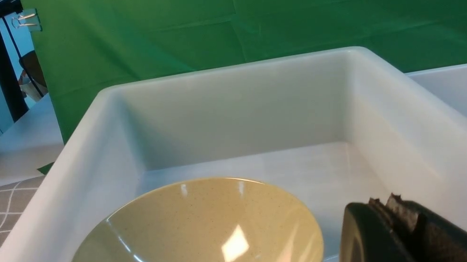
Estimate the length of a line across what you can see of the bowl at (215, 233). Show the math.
Physical span ≈ 22.0 cm
Edges: (89, 233), (321, 233)
Span in pixels = 321 - 89 = 232 px
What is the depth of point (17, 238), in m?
0.342
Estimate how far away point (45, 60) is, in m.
0.708
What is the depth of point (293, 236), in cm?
40.4
